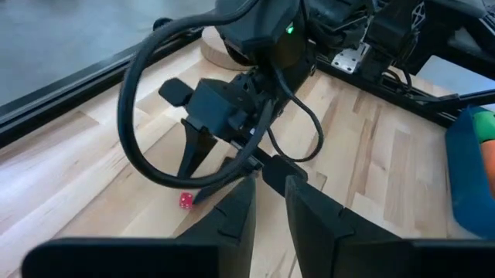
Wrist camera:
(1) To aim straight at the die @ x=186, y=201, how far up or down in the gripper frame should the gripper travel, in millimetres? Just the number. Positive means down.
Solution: 112
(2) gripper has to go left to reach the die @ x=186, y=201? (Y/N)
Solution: Y.
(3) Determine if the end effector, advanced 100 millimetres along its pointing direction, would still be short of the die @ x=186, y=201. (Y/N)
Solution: Y.
